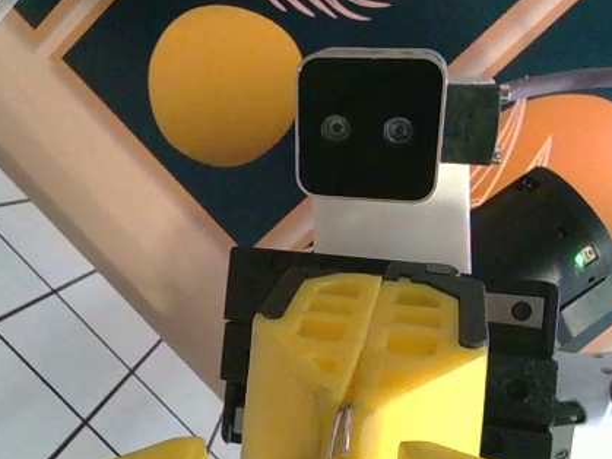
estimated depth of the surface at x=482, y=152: 16.8 cm
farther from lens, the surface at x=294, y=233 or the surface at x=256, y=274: the surface at x=294, y=233
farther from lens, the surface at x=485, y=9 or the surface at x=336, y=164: the surface at x=485, y=9
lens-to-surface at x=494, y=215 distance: 24.7 cm
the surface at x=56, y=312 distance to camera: 49.0 cm
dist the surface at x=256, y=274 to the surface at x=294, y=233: 49.7 cm
